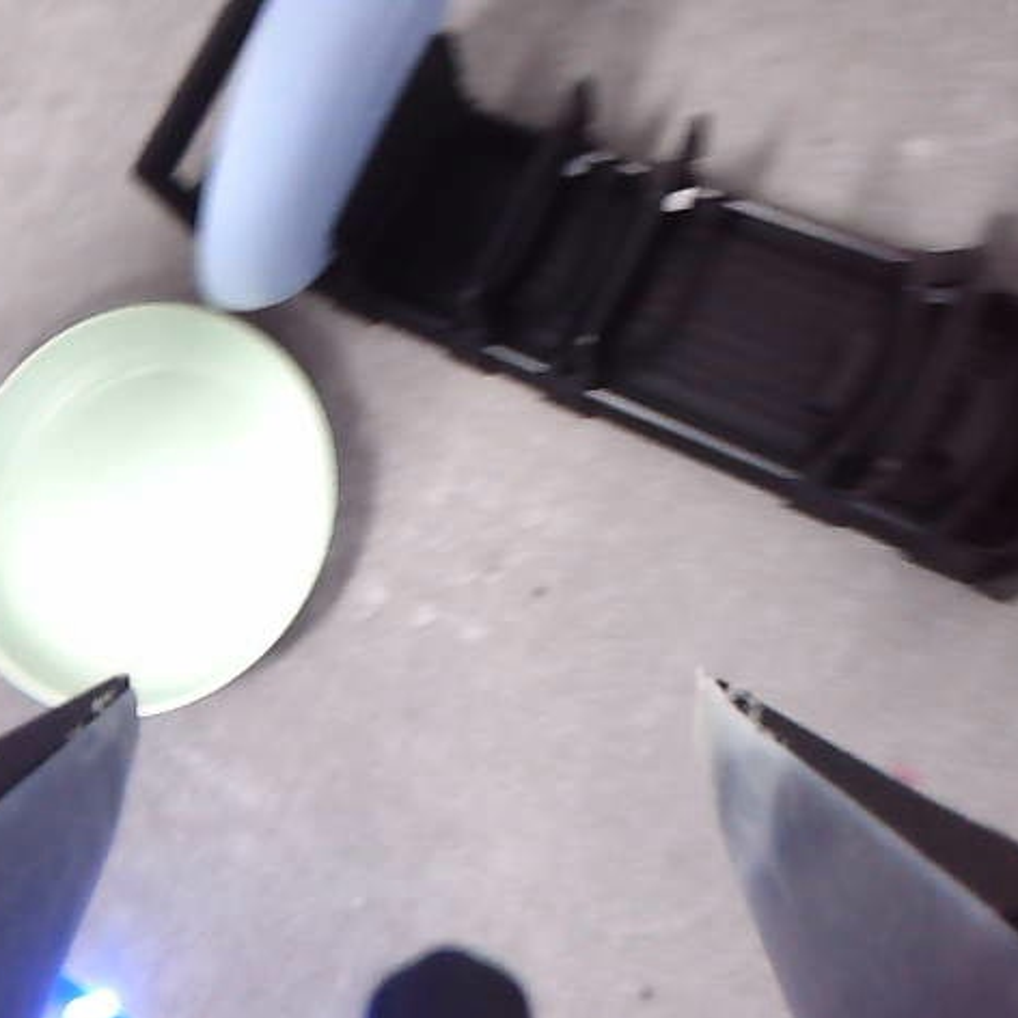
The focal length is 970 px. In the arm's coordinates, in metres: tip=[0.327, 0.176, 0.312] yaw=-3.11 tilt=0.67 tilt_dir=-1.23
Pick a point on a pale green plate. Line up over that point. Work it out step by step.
Pale green plate: pixel (143, 505)
Going straight down, the gripper lands at: (590, 755)
Error right in the picture ≈ -0.216 m
Error up in the picture ≈ 0.119 m
Picture right, in the arm's axes = (cos(yaw), sin(yaw)) = (cos(-3.11), sin(-3.11)) = (-1.000, -0.032)
Picture up, in the arm's axes = (-sin(yaw), cos(yaw)) = (0.032, -1.000)
Move = error right * picture right + error up * picture up = -0.216 * (-1.000, -0.032) + 0.119 * (0.032, -1.000) = (0.220, -0.112) m
New position = tip + move = (0.327, 0.176) + (0.220, -0.112) = (0.547, 0.064) m
Distance to move = sqrt(0.220^2 + (-0.112)^2) = 0.247 m
Lined up already (within 0.02 m)? 0.247 >= 0.02, so no
